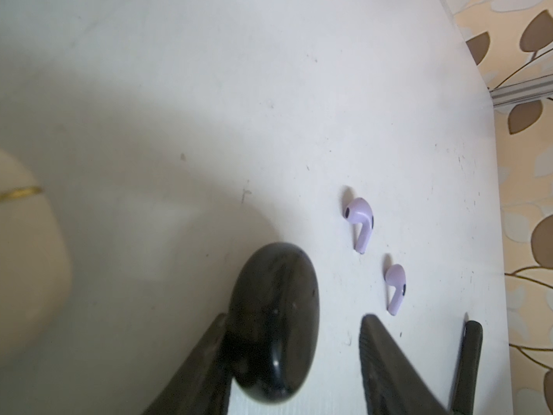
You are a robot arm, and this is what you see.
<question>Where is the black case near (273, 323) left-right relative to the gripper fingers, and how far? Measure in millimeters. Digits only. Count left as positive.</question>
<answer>7</answer>
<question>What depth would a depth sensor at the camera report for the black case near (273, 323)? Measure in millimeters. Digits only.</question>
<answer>81</answer>
